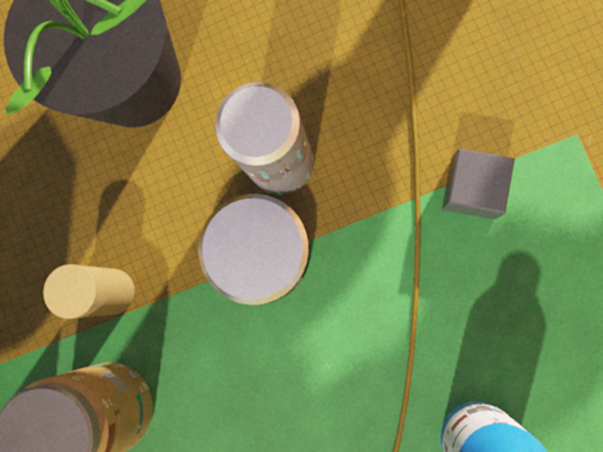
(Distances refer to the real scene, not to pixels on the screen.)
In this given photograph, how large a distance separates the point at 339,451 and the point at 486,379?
127 mm

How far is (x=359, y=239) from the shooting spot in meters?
0.530

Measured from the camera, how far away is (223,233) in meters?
0.505

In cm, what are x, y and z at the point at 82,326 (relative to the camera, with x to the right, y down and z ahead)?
(-18.0, 8.3, 54.4)

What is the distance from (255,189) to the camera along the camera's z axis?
1.780 feet

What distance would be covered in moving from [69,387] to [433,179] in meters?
0.311

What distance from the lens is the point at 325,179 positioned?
0.538 m

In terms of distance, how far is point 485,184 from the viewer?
0.484 m

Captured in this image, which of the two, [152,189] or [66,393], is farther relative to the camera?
[152,189]

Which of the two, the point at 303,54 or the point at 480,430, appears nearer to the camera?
the point at 480,430

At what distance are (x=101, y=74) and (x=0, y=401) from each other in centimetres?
28.6

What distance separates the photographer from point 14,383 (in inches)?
21.39

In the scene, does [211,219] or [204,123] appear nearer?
[211,219]

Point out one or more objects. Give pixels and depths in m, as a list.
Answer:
- can (266,137): 0.408 m
- block (478,184): 0.485 m
- cylinder (88,291): 0.463 m

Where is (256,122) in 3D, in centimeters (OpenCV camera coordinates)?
(-2.8, -6.4, 41.0)

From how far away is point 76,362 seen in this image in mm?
541

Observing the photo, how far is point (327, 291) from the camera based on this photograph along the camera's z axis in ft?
1.734

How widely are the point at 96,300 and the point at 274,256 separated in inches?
5.20
